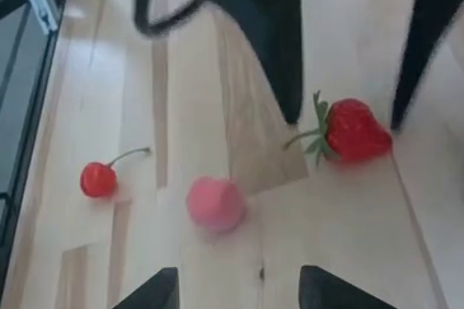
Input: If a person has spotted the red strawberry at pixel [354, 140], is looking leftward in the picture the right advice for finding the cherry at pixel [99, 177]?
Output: yes
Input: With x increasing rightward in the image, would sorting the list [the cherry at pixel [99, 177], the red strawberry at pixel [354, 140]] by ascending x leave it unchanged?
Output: yes
